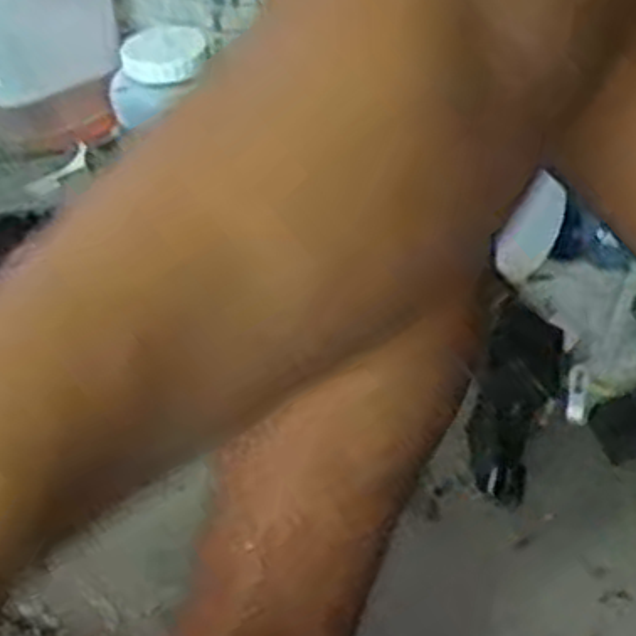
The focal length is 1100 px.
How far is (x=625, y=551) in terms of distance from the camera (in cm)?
66.8

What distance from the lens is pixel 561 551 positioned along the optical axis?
2.201 feet

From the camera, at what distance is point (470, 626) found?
63.1 centimetres

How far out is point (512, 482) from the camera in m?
0.695

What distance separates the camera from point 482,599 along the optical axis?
0.645 m

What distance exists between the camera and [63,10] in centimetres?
94.5

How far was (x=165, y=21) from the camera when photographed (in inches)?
40.43

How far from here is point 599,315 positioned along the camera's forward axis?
81.5cm

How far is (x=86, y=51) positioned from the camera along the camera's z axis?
100.4 cm
